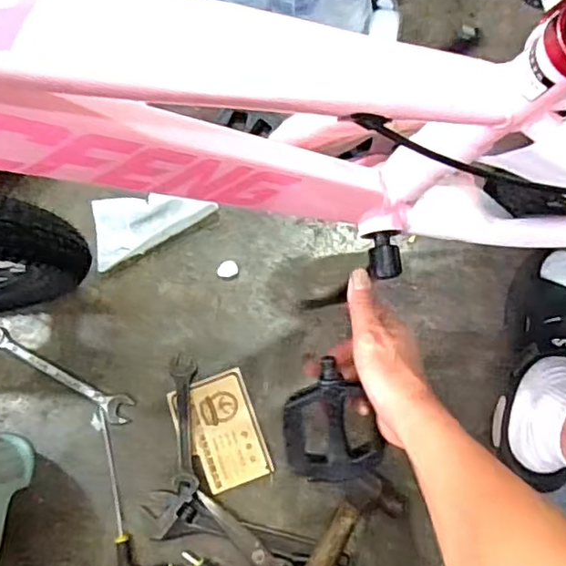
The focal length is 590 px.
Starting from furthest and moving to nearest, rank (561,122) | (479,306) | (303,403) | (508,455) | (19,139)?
(479,306) → (508,455) → (303,403) → (561,122) → (19,139)

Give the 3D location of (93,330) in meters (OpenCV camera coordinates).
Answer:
(-0.238, 0.059, 0.752)

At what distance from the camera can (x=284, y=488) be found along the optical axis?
690mm

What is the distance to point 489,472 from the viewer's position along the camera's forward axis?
1.177 ft

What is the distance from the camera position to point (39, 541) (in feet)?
2.282

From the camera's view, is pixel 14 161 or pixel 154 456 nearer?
pixel 14 161

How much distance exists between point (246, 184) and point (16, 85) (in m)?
0.164

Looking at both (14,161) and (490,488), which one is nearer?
(14,161)

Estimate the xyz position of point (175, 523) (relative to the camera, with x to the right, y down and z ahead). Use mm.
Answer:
(-121, 271, 674)

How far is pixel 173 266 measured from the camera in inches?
30.14

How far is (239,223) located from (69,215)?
23.4 centimetres

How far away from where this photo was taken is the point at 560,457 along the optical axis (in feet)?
1.842

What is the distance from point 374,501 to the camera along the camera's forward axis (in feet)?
2.147

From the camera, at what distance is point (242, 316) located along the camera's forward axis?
0.743 m

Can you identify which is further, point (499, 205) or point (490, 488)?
point (499, 205)

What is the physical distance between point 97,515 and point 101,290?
0.269 metres

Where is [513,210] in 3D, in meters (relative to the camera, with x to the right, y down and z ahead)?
(0.203, -0.063, 0.511)

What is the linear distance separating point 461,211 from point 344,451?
9.06 inches

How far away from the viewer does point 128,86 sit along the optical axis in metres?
0.277

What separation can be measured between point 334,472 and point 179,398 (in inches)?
10.43

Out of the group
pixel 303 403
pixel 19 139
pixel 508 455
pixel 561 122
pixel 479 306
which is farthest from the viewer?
pixel 479 306

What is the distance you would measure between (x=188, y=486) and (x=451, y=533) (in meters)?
0.401

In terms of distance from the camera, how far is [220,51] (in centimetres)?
28.9
